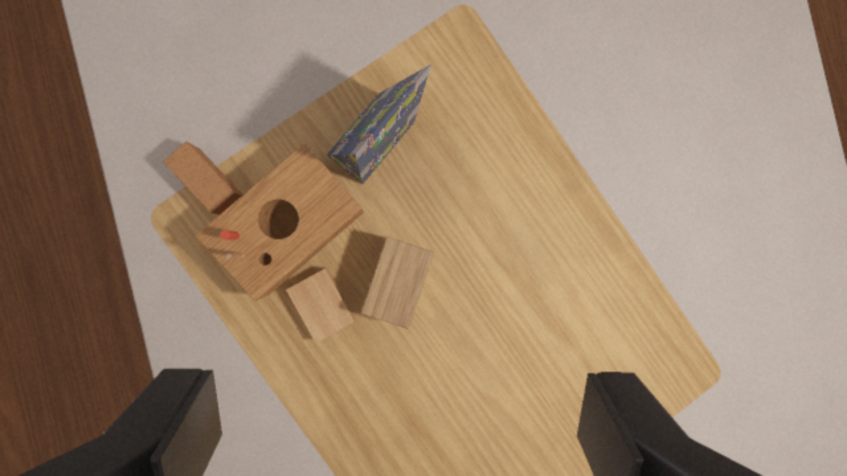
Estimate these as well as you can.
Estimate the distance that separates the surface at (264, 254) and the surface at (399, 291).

5in

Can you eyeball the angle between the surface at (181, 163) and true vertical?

90 deg

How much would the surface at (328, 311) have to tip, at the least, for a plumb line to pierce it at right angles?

0 deg

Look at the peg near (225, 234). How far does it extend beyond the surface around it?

1in

